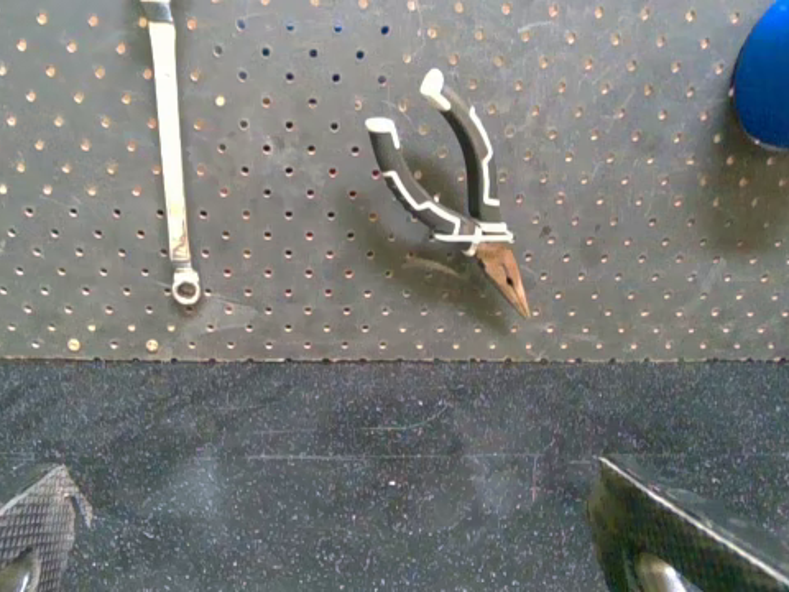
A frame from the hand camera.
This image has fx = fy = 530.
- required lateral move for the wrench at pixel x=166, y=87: left
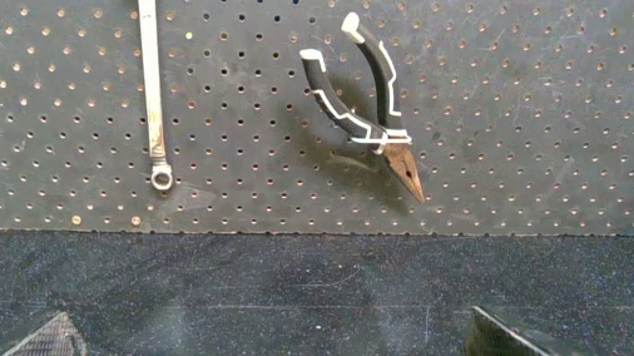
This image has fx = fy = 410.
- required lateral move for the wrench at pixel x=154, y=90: left
